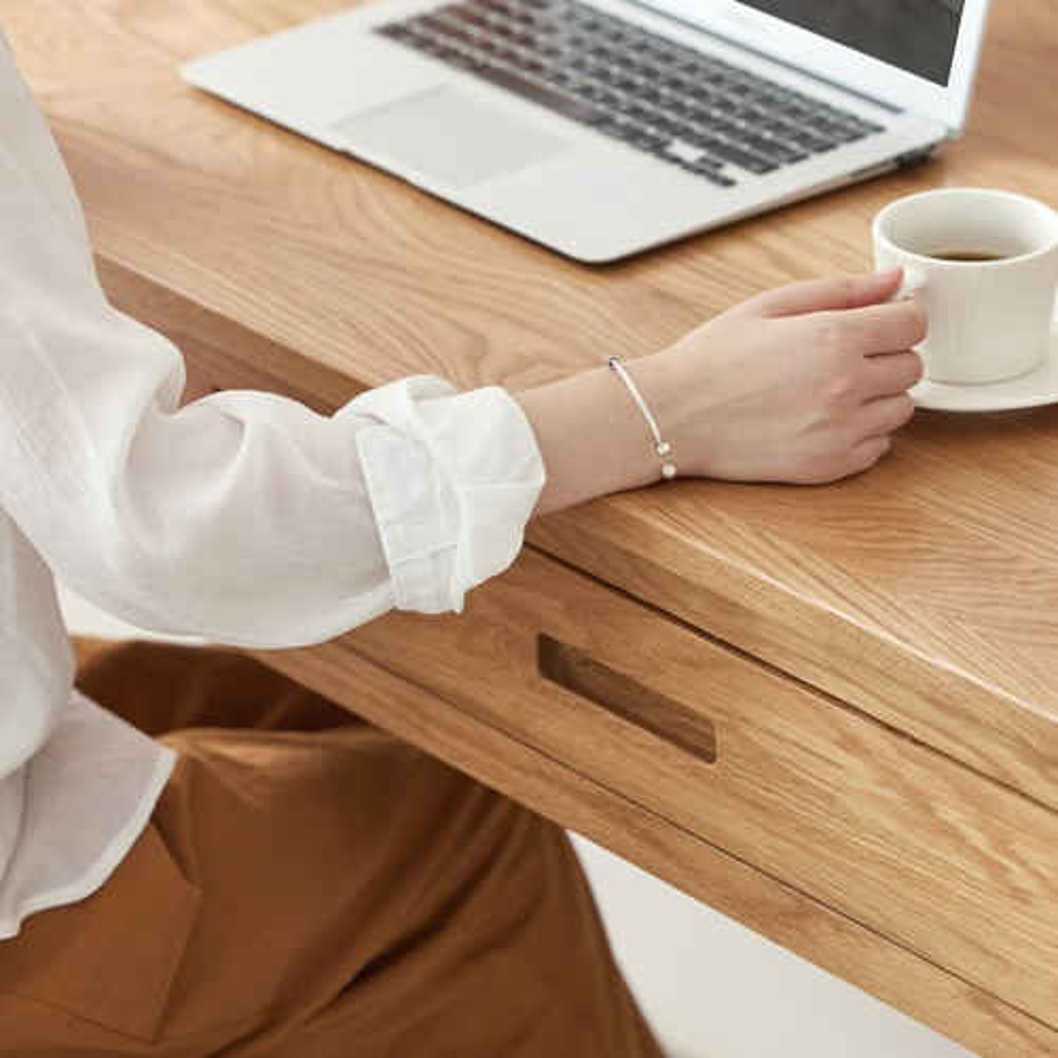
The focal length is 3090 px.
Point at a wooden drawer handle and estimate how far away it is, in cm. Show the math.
Location: (627, 697)
Edges: (538, 648), (716, 748)
Size in pixels = √((716 − 538)² + (748 − 648)²) = 204 px
Physical size ≈ 9.6 cm
Distance = focal length × physical size ÷ size in pixels = 3090 × 9.6 ÷ 204 = 145.4 cm
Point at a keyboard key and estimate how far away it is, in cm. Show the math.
Location: (542, 96)
Edges: (483, 70), (599, 119)
Size in pixels = √((599 − 483)² + (119 − 70)²) = 126 px
Physical size ≈ 6.8 cm
Distance = focal length × physical size ÷ size in pixels = 3090 × 6.8 ÷ 126 = 166.8 cm
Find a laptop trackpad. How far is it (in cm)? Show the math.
Location: (449, 136)
Edges: (335, 125), (566, 147)
Size in pixels = √((566 − 335)² + (147 − 125)²) = 232 px
Physical size ≈ 12.2 cm
Distance = focal length × physical size ÷ size in pixels = 3090 × 12.2 ÷ 232 = 162.5 cm
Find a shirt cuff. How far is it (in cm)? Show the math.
Location: (447, 485)
Edges: (439, 379), (455, 610)
Size in pixels = √((455 − 439)² + (610 − 379)²) = 232 px
Physical size ≈ 10.0 cm
Distance = focal length × physical size ÷ size in pixels = 3090 × 10.0 ÷ 232 = 133.2 cm
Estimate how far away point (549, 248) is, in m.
1.54
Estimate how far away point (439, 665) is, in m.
1.53
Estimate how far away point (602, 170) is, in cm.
158.4
